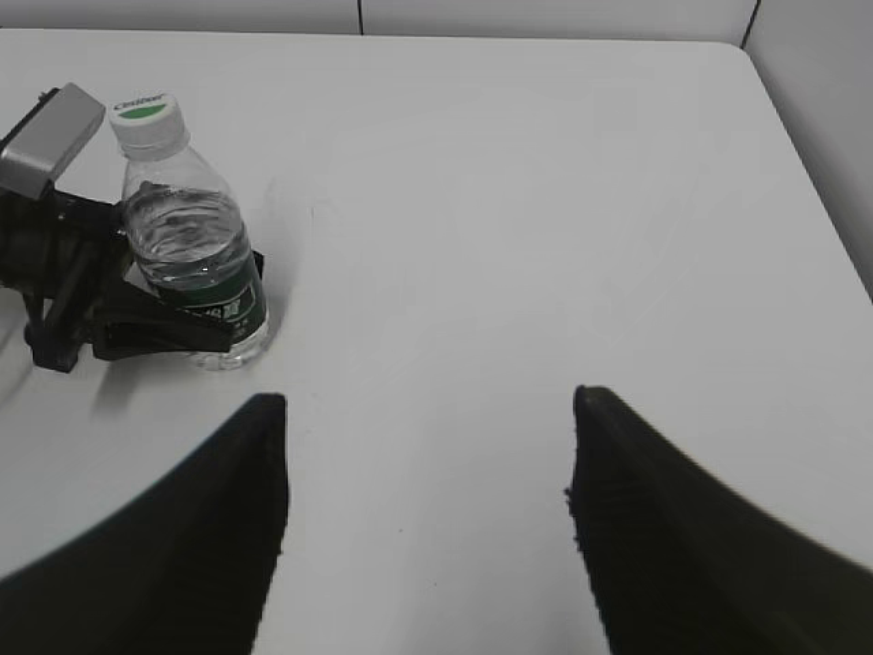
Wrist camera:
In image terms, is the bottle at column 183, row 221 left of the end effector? Yes.
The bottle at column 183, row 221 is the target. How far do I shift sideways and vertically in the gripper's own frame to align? Left 12.0 centimeters, then down 2.9 centimeters.
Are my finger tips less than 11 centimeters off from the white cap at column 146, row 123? No.
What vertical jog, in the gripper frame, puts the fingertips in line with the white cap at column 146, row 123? Up 2.2 centimeters.
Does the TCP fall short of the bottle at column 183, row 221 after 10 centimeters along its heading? Yes.
